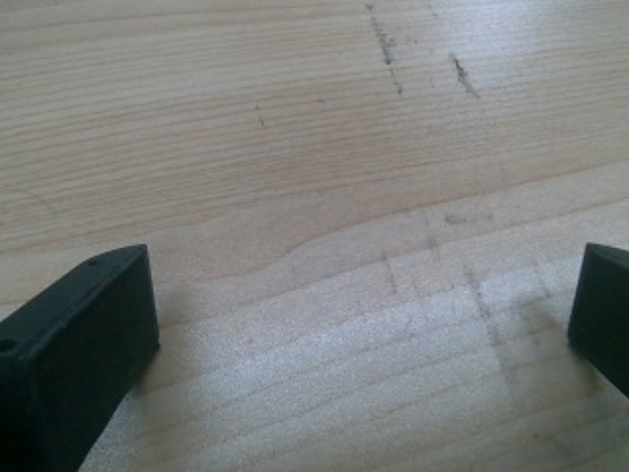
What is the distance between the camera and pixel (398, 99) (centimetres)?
I'd estimate 12.8 centimetres.
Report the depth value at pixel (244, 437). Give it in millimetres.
The camera is 88 millimetres from pixel (244, 437).
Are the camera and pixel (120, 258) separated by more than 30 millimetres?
Yes.
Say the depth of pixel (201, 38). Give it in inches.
Its depth is about 5.6 inches.
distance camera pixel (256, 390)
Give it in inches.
It's roughly 3.6 inches from the lens.
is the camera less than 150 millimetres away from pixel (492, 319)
Yes.
